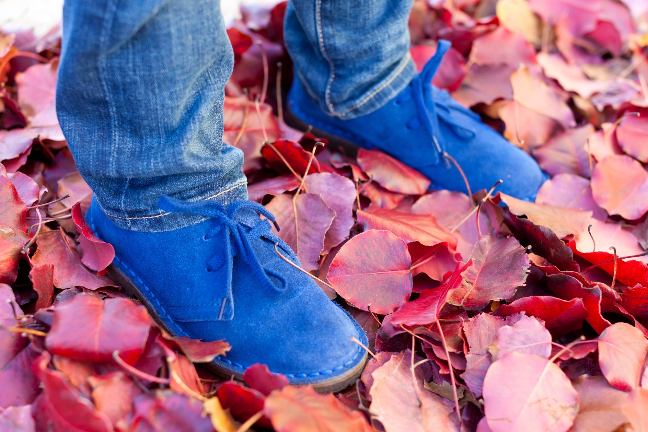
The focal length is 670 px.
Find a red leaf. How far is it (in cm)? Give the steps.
Location: (98, 329)
Opposite edges: (48, 332), (149, 327)
Span in the image = √((149 - 48)² + (332 - 327)²) = 101 px
Actual span ≈ 5.2 cm
Depth = focal length · actual span / span in the image = 670 · 5.2 / 101 = 34.5 cm
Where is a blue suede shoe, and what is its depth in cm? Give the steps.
Location: (236, 292)
Opposite edges: (90, 207), (362, 366)
Span in the image = √((362 - 90)² + (366 - 207)²) = 315 px
Actual span ≈ 18.7 cm
Depth = focal length · actual span / span in the image = 670 · 18.7 / 315 = 39.8 cm
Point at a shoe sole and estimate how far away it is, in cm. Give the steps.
Location: (224, 371)
Opposite edges: (107, 272), (342, 388)
Span in the image = √((342 - 107)² + (388 - 272)²) = 262 px
Actual span ≈ 15.4 cm
Depth = focal length · actual span / span in the image = 670 · 15.4 / 262 = 39.4 cm
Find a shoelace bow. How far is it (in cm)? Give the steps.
Location: (232, 233)
Opposite edges: (164, 196), (285, 280)
Span in the image = √((285 - 164)² + (280 - 196)²) = 147 px
Actual span ≈ 8.7 cm
Depth = focal length · actual span / span in the image = 670 · 8.7 / 147 = 39.7 cm
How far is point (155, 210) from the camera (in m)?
0.394
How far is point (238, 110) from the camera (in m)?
0.529
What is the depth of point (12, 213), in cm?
41.6
